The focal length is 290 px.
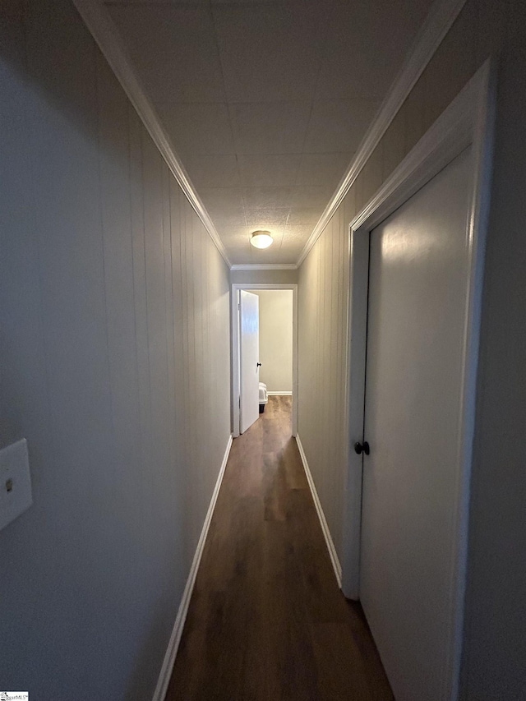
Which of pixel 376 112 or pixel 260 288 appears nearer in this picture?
pixel 376 112

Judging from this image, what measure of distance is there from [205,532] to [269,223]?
2.34 metres

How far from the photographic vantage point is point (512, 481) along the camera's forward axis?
544mm

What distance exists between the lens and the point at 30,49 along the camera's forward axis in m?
0.52

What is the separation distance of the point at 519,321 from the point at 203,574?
205 cm

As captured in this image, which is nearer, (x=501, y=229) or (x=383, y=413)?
(x=501, y=229)

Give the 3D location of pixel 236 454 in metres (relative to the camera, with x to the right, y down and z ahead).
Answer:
(-0.32, 1.23, 3.40)

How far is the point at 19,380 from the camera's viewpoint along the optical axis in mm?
498

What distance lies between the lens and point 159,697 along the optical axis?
3.65 feet

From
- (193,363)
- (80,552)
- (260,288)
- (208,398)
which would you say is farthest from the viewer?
(260,288)

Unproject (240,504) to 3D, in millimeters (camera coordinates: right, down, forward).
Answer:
(-192, 1308, 2441)

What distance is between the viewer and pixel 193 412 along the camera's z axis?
1.74 metres

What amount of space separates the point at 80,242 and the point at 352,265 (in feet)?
3.88

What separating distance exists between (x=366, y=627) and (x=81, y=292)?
1.94 meters

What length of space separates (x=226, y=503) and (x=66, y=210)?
8.03ft

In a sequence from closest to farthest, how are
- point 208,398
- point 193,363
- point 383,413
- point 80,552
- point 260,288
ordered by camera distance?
point 80,552, point 383,413, point 193,363, point 208,398, point 260,288

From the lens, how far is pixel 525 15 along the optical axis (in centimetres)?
51

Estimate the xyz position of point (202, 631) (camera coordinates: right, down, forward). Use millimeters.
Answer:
(-298, 1388, 1416)

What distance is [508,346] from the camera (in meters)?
0.56

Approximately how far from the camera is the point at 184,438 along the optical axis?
5.04ft

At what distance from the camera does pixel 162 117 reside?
106cm

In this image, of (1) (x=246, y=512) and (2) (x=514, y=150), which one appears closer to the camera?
(2) (x=514, y=150)

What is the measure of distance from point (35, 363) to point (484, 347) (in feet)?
2.97
